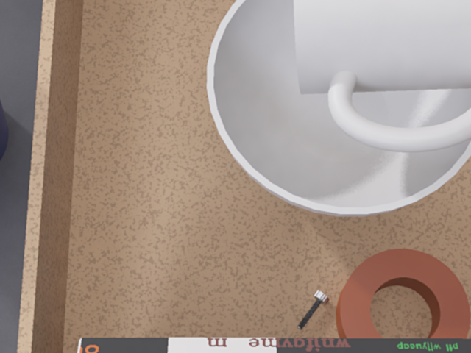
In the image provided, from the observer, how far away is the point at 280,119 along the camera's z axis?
0.476 metres

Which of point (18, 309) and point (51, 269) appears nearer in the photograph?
point (51, 269)

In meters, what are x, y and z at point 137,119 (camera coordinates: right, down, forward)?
(-0.049, -0.029, 0.480)

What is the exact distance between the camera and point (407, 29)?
383 mm

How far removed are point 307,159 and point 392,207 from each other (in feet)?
0.218

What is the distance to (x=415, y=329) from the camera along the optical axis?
447 millimetres

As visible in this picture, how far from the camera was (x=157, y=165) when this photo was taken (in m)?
0.472

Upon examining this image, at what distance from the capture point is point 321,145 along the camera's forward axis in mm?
472

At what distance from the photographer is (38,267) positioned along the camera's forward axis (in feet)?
1.265

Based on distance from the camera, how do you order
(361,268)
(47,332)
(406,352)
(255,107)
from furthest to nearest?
(255,107), (361,268), (47,332), (406,352)

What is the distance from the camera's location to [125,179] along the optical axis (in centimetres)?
47.0

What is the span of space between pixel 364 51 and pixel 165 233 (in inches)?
5.42

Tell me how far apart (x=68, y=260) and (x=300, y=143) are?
0.417ft

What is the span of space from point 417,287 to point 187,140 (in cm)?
13.4

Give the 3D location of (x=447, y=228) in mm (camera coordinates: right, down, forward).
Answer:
(103, 25, 463)

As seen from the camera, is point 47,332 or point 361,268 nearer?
point 47,332

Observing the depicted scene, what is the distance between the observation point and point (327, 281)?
45.5 centimetres
